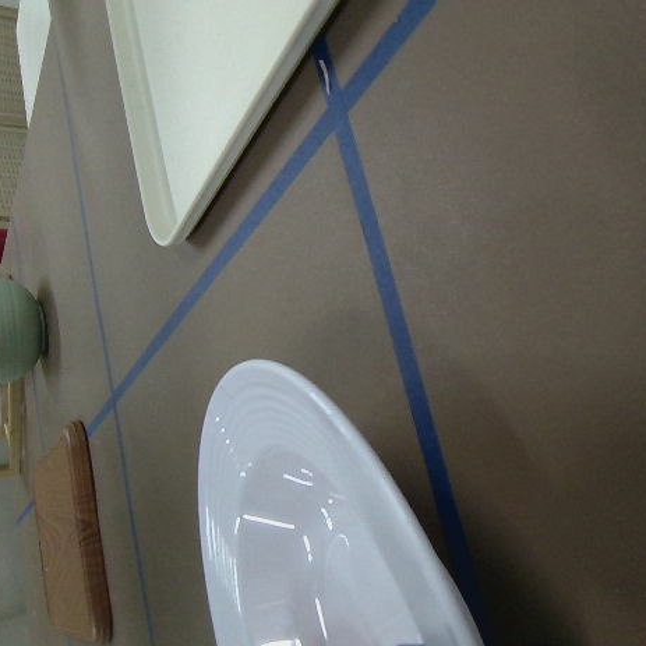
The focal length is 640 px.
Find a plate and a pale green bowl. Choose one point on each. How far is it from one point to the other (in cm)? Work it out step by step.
Plate: at (327, 575), depth ≈ 23.8 cm
Pale green bowl: at (14, 327), depth ≈ 73.6 cm
Difference in the image plane ≈ 43.8 cm
Depth difference = 73.6 - 23.8 = 49.8 cm
Straight-line distance = sqrt(difference in the image plane^2 + depth difference^2) = sqrt(43.8^2 + 49.8^2) = 66.3 cm
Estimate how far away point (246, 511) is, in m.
0.263
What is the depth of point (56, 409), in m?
0.763
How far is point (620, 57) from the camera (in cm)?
15.0
